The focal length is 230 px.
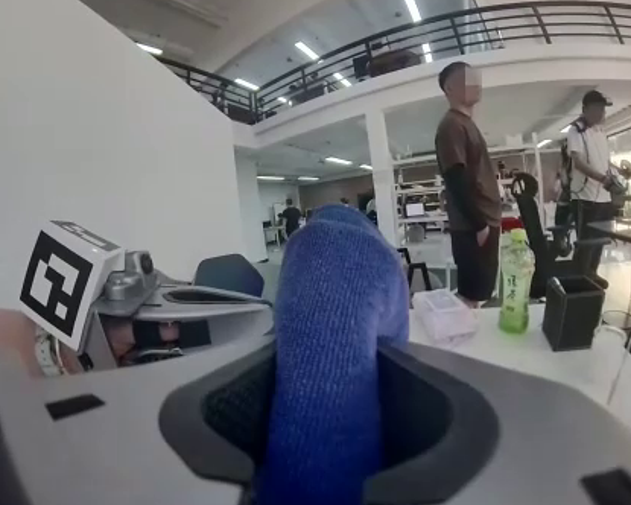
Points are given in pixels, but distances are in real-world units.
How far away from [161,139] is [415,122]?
3972mm

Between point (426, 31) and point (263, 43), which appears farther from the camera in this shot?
point (263, 43)

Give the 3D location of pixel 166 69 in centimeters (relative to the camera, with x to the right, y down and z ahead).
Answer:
(-128.3, -148.0, 137.9)

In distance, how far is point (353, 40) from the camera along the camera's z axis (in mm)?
4458

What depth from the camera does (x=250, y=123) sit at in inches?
162.93

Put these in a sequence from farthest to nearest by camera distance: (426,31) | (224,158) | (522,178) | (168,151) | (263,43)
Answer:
(263,43) > (426,31) > (224,158) > (168,151) > (522,178)

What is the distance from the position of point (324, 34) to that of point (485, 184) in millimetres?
6101

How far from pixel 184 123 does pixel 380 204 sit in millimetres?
2523

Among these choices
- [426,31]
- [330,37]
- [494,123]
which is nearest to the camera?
[426,31]

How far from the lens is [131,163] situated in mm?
1298

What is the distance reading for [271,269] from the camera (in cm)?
415.6

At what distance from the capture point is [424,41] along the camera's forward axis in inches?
93.55

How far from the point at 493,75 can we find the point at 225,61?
18.061 feet

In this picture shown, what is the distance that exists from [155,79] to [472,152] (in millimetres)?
2293

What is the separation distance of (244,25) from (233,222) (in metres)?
5.10

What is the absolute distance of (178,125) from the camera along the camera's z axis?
5.125 feet

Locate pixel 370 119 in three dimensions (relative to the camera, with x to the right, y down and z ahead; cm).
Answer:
(76.0, -185.8, 282.8)

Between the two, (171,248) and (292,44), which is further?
(292,44)

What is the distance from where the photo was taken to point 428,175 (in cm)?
595.2

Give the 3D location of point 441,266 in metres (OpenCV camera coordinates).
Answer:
(1.768, 0.234, 2.979)

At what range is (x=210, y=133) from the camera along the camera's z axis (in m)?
1.83

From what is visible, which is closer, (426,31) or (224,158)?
(224,158)

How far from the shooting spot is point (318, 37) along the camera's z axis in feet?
14.23
